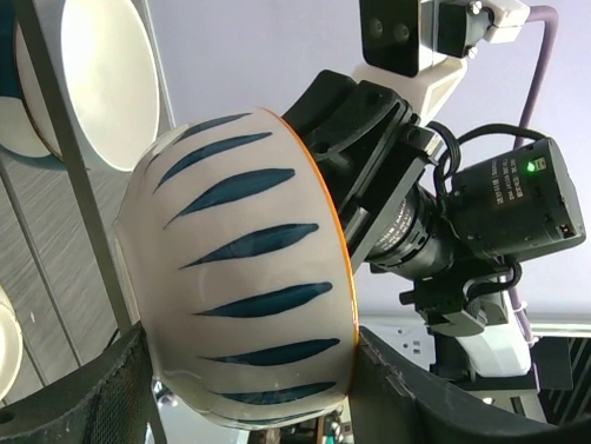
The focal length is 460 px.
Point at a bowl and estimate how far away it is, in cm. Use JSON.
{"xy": [233, 260], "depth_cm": 11.4}
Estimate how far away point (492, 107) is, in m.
0.60
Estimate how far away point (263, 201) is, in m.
0.12
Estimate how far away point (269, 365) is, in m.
0.12
